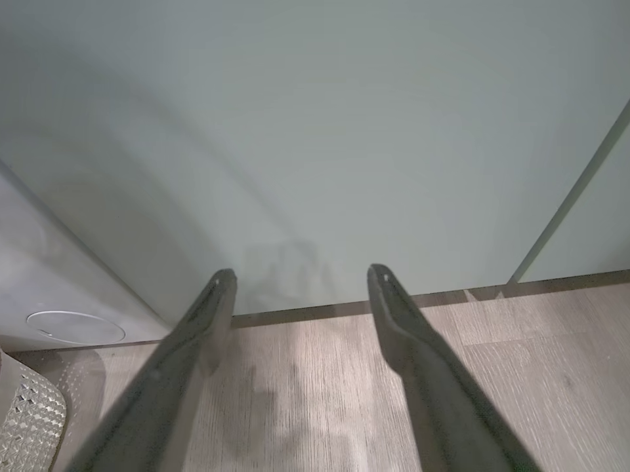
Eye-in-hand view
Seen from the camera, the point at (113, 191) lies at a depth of 21 cm.
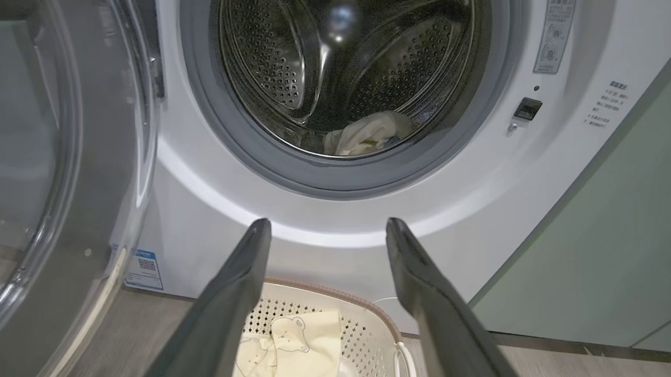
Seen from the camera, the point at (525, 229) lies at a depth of 40 cm.
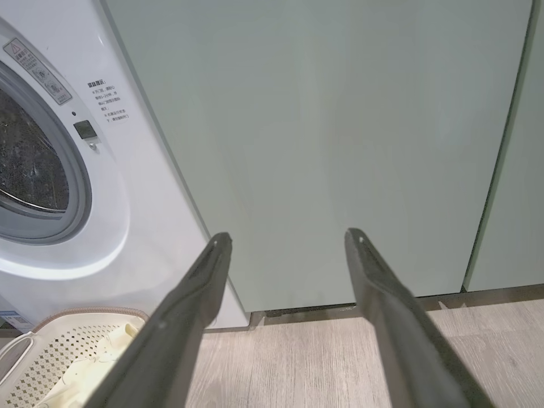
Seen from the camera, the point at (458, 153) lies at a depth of 34 cm.
